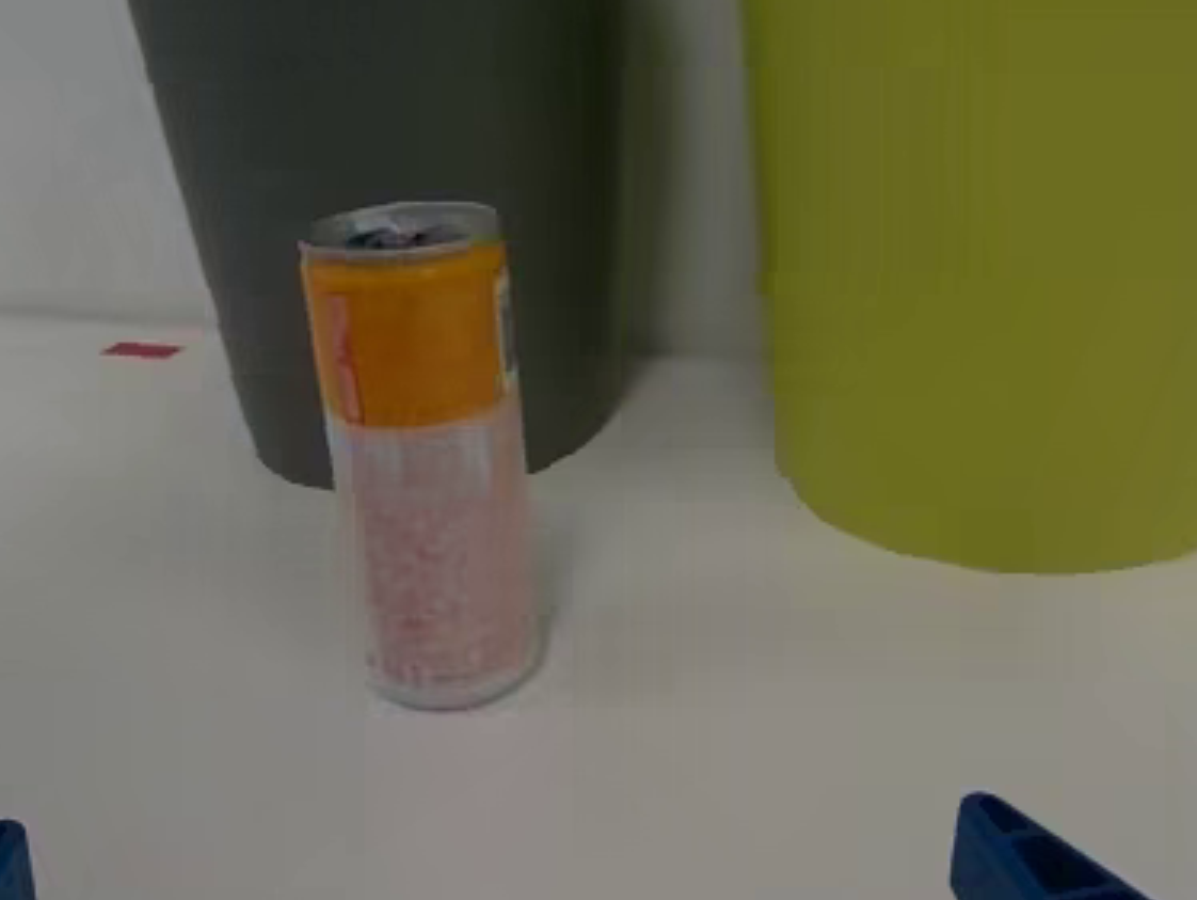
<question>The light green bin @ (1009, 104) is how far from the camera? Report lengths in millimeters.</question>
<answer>~324 mm</answer>
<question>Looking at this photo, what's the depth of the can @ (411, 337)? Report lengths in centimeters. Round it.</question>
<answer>~31 cm</answer>
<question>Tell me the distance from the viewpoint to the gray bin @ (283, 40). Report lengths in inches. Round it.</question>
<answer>~16 in</answer>
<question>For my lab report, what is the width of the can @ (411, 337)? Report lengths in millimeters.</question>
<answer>~51 mm</answer>
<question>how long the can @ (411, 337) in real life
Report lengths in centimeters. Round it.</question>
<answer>~14 cm</answer>
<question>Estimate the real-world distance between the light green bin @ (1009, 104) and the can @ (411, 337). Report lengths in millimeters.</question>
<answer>~167 mm</answer>
